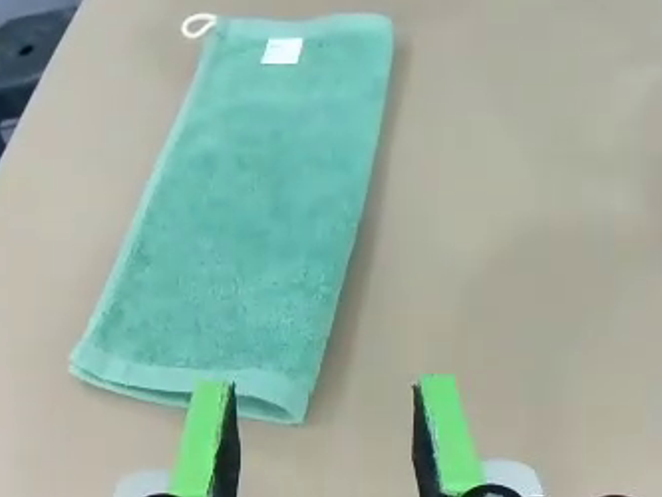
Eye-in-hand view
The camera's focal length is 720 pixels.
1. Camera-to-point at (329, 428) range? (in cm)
Approximately 41.9 cm
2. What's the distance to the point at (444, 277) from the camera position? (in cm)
Approximately 46.7 cm
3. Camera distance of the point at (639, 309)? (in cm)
Approximately 43.4 cm
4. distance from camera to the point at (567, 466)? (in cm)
Approximately 38.6 cm
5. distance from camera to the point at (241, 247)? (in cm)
Approximately 49.9 cm
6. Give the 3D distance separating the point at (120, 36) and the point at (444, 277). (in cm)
Approximately 41.3 cm
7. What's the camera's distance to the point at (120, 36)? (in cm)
Approximately 66.8 cm
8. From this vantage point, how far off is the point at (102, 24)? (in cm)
Approximately 68.7 cm
